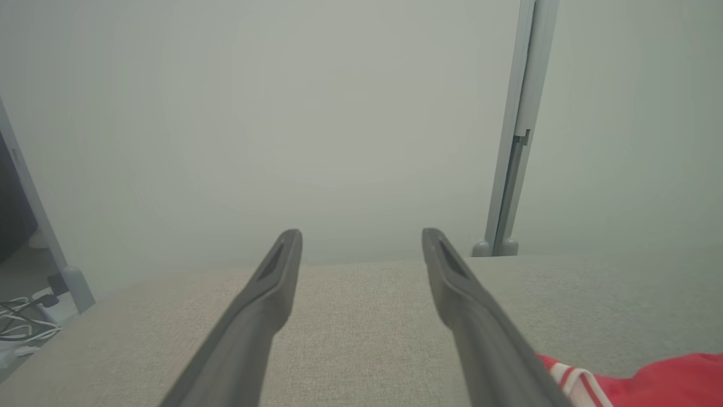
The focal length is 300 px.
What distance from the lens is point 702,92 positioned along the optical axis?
0.630 m

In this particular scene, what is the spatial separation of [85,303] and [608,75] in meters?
1.251

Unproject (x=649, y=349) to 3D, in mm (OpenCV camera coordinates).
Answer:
(260, 132, 250)

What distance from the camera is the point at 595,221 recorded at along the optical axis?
727mm

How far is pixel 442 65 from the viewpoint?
0.592 meters

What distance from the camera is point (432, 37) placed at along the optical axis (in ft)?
1.887

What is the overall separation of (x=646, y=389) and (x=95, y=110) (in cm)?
82.6

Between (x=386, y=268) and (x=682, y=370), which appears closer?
(x=682, y=370)

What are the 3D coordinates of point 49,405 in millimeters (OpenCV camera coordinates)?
(-256, 165, 226)

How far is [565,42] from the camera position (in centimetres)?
59.5

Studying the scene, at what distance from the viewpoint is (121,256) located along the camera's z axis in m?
0.650

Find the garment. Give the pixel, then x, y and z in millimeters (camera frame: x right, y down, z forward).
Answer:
[682, 388], at (213, 123, 178)

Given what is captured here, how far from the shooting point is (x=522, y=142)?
660 millimetres

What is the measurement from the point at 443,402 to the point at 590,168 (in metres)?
0.699

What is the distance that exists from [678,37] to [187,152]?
3.401 ft

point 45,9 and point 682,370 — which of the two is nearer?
point 682,370

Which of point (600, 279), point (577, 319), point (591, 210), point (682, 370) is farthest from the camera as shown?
point (591, 210)

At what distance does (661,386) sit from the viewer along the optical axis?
0.181 metres
